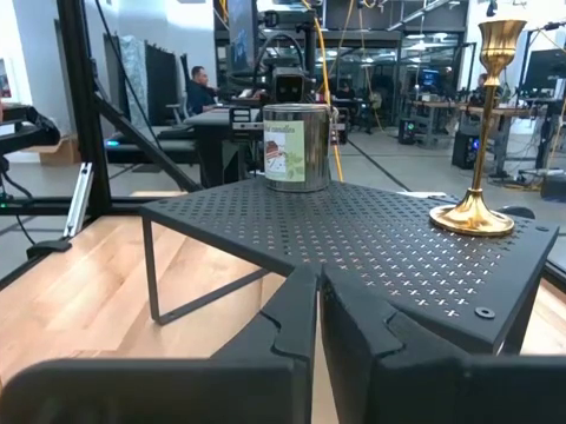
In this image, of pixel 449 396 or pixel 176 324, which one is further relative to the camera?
pixel 176 324

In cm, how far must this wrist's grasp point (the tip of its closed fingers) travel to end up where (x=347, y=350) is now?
2.9

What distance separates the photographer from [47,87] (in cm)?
460.4

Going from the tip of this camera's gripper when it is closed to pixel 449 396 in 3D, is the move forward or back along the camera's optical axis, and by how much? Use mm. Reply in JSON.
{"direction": "back", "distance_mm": 66}

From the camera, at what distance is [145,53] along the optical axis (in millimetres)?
4717

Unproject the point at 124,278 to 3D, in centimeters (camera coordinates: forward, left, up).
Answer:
(52.1, 21.7, -9.1)

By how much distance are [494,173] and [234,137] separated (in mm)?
4444

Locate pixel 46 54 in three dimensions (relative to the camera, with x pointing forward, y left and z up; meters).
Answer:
(4.552, 2.829, 1.884)

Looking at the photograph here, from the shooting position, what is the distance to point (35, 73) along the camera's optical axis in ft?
14.552

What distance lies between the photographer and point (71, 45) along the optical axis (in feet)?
2.192

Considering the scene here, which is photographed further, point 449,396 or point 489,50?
point 489,50

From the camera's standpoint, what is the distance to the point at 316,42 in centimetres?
151.5

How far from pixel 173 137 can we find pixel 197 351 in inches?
41.40

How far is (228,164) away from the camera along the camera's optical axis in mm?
1189

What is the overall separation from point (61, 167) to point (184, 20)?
249.1cm

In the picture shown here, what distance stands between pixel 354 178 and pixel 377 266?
4070 millimetres

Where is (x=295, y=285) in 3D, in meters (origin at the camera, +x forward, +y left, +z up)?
(0.088, -0.003, -0.017)

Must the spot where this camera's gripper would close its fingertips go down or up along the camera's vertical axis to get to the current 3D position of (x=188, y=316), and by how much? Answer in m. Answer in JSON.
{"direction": "down", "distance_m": 0.099}

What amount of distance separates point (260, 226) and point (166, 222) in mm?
89

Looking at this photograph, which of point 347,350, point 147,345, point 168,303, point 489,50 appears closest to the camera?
point 347,350

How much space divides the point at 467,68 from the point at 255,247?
5.734 meters

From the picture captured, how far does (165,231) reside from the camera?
685 mm

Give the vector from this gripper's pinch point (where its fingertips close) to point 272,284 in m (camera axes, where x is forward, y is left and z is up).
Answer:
(0.393, 0.024, -0.076)

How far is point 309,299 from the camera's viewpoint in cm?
8.0

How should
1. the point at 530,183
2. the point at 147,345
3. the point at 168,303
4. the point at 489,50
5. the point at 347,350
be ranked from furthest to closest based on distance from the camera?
the point at 530,183 > the point at 168,303 > the point at 147,345 > the point at 489,50 > the point at 347,350

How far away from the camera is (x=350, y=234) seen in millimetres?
309

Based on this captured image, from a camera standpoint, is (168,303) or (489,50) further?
(168,303)
